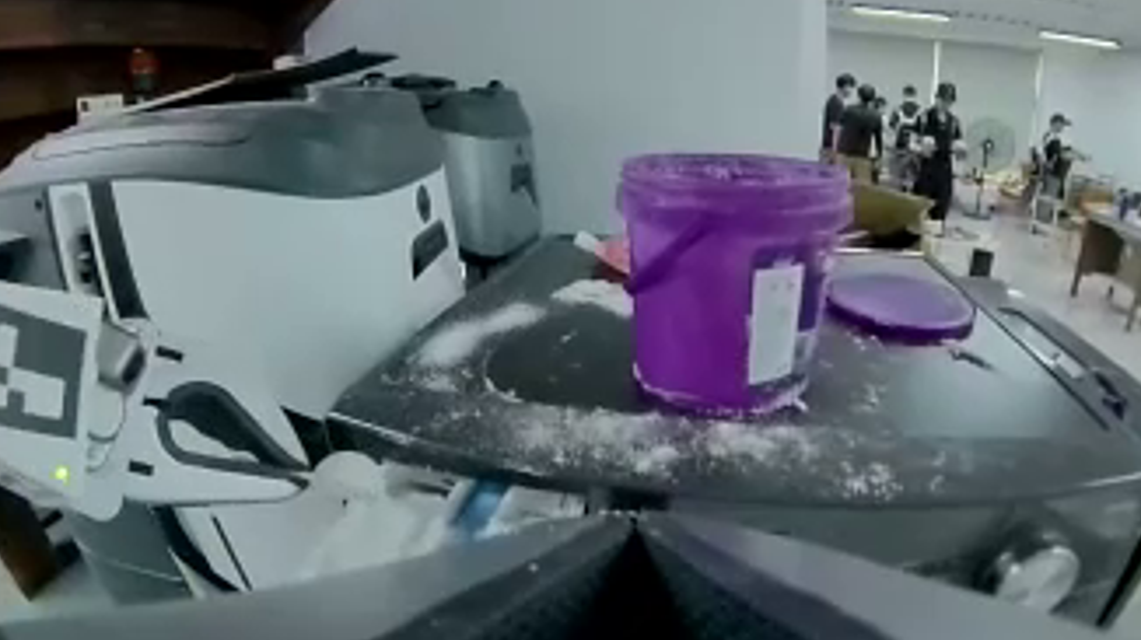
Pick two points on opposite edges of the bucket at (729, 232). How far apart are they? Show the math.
Physical size ~ 12.8 cm
Edge pixels: (631, 285), (824, 285)
Apparent size = 824 - 631 = 193 px
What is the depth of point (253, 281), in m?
0.494
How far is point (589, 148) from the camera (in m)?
1.744
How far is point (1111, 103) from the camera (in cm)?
409.8
